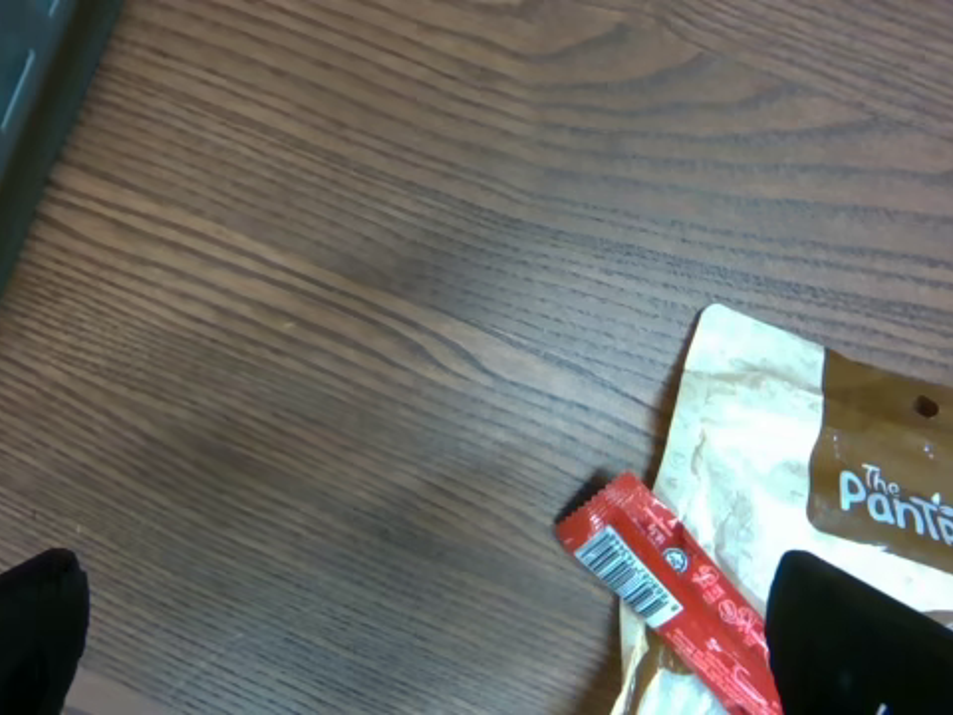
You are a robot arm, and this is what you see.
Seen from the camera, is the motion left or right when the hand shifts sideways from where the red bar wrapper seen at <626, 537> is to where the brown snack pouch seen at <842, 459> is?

right

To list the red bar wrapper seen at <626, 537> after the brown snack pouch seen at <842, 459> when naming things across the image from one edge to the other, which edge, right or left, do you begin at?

right

